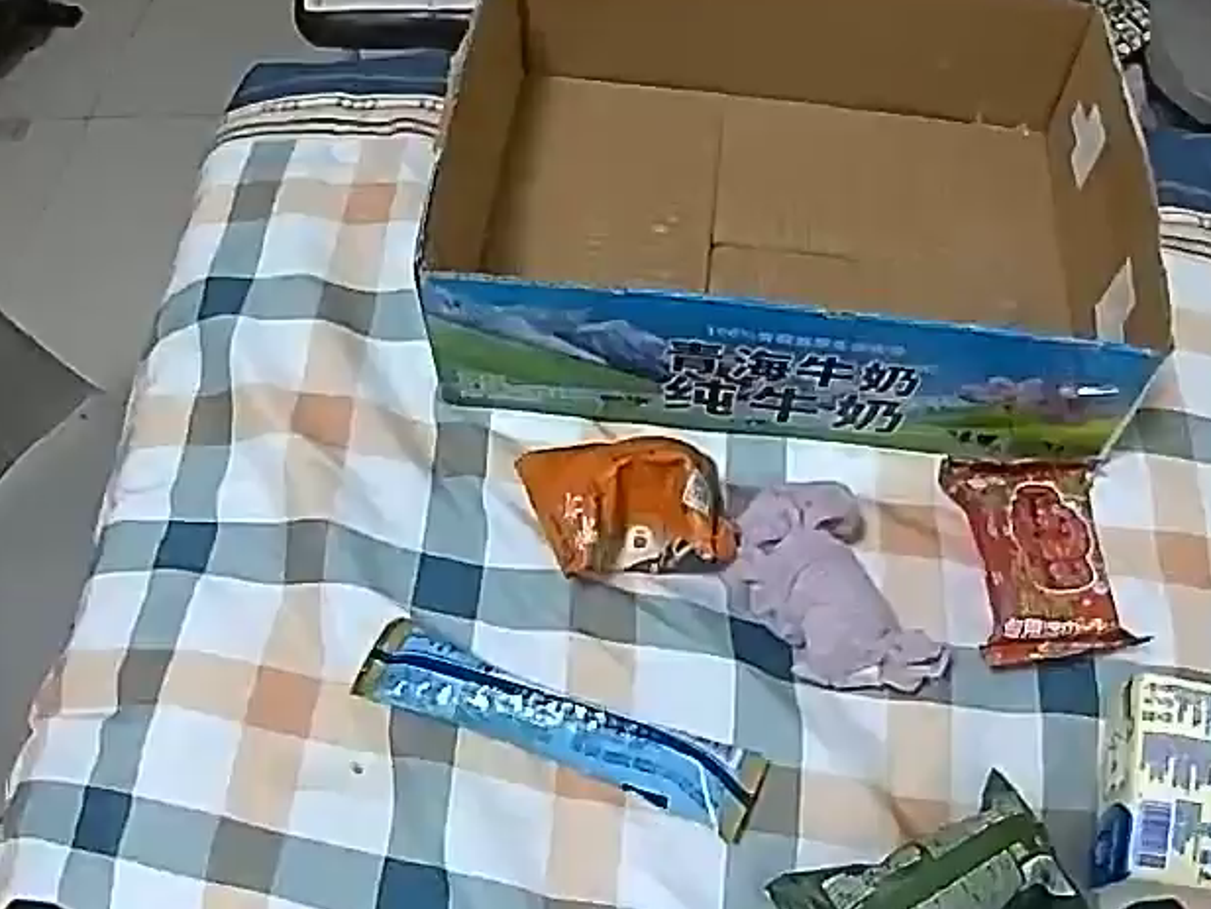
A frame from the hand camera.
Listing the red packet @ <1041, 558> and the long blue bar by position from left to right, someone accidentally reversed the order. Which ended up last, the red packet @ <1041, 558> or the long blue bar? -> The long blue bar
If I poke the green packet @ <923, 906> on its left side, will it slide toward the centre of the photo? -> No
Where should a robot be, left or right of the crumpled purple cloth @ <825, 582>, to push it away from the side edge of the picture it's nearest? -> Right
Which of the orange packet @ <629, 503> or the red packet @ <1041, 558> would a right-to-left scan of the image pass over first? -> The red packet
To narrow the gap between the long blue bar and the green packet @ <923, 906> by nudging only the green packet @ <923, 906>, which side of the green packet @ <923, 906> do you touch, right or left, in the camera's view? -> Right
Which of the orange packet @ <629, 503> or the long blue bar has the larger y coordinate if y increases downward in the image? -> The long blue bar
